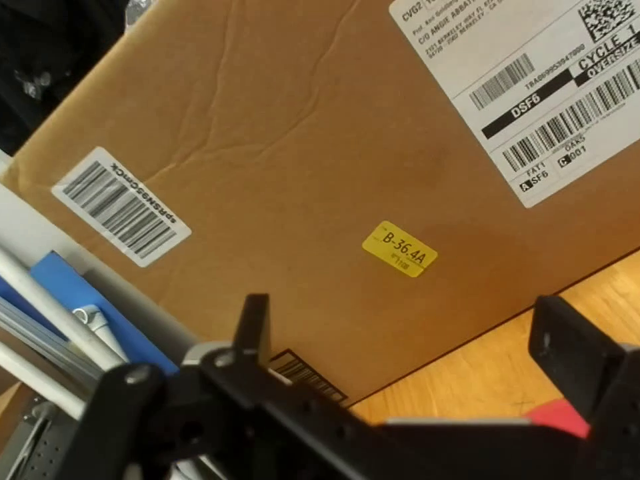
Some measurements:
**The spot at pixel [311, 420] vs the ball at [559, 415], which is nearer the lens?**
The spot at pixel [311, 420]

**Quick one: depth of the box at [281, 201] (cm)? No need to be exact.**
About 31 centimeters

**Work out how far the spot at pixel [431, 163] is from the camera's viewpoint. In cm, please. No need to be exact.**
About 29 centimeters

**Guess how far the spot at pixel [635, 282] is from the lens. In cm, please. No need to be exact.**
About 33 centimeters

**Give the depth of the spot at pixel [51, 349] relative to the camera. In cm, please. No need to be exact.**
About 104 centimeters

